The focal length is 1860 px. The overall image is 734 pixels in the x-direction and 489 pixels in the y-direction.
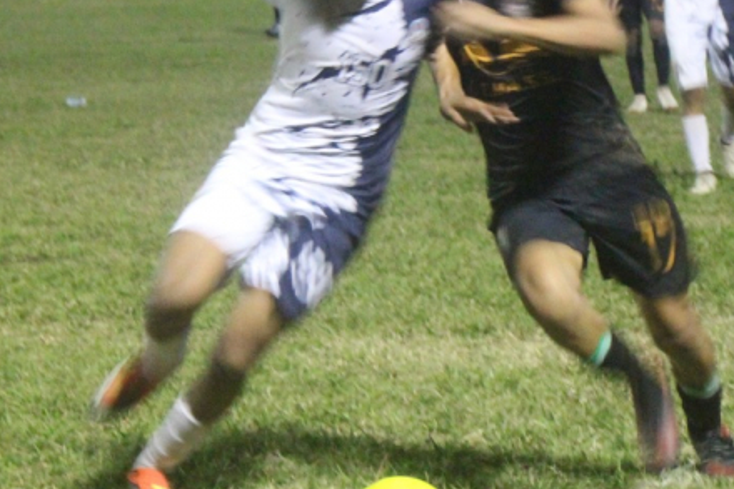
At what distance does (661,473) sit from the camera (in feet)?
17.3

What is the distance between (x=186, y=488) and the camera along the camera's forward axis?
5.30 meters

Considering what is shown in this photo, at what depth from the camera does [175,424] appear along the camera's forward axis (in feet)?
16.7

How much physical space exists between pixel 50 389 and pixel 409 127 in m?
7.66

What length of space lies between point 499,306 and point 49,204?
370cm

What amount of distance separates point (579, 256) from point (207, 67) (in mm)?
14196

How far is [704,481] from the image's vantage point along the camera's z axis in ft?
17.0

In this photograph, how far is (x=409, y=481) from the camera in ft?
14.5

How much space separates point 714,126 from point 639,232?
28.5ft

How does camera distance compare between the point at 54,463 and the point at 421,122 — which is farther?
the point at 421,122

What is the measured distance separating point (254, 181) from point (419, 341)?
217cm

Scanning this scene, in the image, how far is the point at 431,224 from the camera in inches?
377

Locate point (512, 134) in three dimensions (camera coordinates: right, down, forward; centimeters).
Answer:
(41, -31, 519)

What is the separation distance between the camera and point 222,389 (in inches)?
196

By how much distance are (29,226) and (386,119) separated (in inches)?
197

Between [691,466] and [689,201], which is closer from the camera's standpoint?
[691,466]

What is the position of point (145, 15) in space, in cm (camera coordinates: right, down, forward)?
(-327, -338, 2774)

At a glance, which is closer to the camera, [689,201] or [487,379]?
[487,379]

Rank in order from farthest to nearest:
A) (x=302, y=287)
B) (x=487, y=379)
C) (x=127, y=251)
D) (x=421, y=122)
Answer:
(x=421, y=122), (x=127, y=251), (x=487, y=379), (x=302, y=287)

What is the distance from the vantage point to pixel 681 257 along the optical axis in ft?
16.8

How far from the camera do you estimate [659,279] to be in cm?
510

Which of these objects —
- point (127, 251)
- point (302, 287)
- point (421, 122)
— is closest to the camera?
point (302, 287)

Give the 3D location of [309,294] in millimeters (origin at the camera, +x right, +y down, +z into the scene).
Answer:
(-152, 133, 4949)
